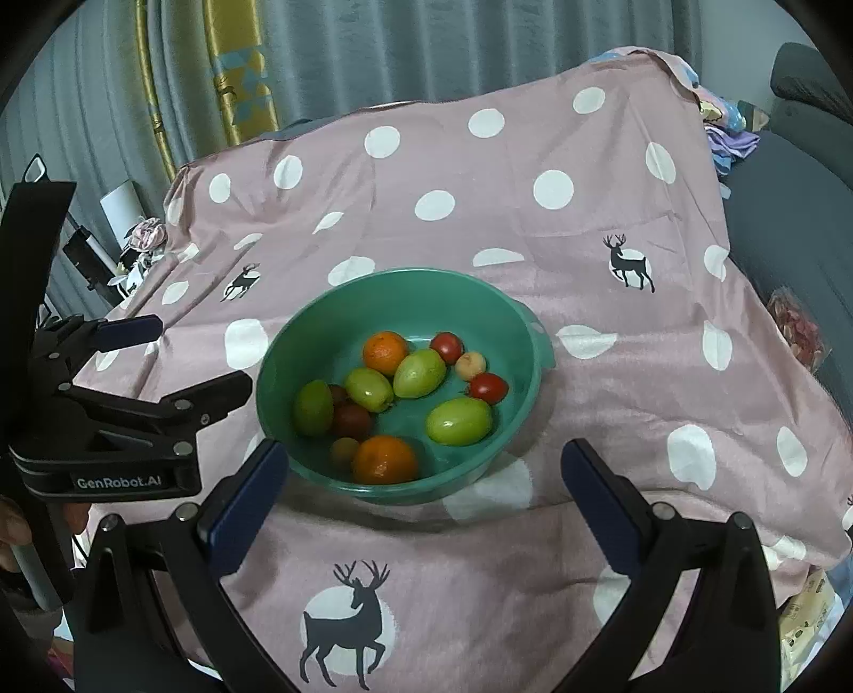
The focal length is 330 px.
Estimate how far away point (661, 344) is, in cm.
29.5
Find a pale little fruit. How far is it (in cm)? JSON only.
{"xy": [471, 365], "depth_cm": 28.2}
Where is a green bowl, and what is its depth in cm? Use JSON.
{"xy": [395, 275], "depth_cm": 29.6}
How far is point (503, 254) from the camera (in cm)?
43.2
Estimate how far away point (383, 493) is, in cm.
15.7
